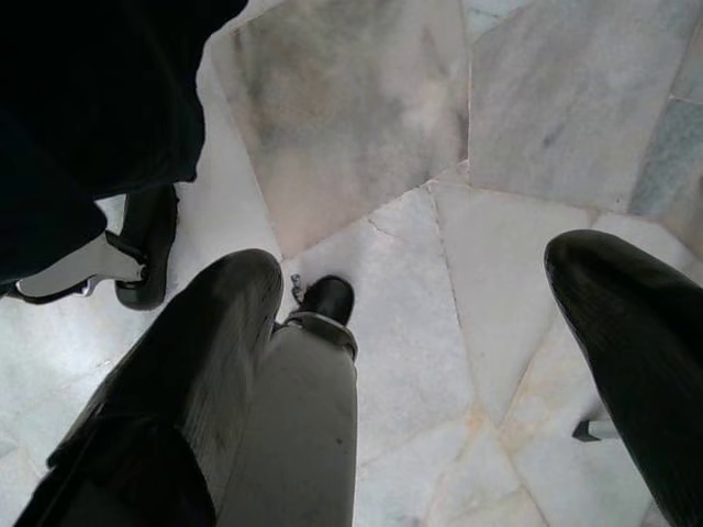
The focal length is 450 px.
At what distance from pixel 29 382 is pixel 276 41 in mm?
598

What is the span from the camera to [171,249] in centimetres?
61.9

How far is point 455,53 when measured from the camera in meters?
0.595

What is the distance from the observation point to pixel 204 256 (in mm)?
619

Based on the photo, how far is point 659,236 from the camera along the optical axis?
2.050 feet

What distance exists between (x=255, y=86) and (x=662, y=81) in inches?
21.81

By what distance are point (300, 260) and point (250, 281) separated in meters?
0.539

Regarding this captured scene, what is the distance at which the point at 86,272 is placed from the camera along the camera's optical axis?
0.471 meters

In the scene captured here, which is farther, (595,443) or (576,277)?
(595,443)

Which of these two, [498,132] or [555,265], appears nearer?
[555,265]

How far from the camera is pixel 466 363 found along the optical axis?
2.132 ft

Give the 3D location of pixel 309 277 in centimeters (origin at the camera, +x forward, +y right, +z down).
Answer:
(62.8, -5.8, 2.5)

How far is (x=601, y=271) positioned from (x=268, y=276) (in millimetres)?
67

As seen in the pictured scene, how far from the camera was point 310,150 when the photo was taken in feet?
1.993

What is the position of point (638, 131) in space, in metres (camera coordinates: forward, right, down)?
(0.609, 0.398, -0.177)

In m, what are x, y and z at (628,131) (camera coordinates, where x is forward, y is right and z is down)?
(0.608, 0.384, -0.177)

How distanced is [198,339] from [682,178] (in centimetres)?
74.5

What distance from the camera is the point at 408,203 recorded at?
61.7cm

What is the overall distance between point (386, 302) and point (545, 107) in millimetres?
346

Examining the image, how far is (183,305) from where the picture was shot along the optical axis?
0.238ft
